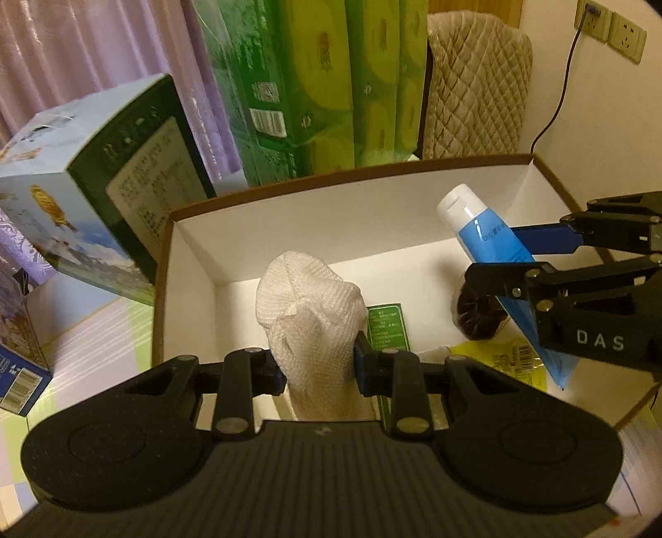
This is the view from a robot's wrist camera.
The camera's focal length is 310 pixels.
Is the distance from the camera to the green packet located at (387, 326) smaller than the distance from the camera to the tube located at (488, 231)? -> no
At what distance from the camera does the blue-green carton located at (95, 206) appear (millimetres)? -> 162
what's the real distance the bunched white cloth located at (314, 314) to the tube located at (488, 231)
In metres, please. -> 0.113
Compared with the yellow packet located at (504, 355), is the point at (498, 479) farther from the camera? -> no
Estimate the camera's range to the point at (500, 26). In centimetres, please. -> 38.8
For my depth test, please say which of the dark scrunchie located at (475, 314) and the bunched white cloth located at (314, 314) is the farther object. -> dark scrunchie
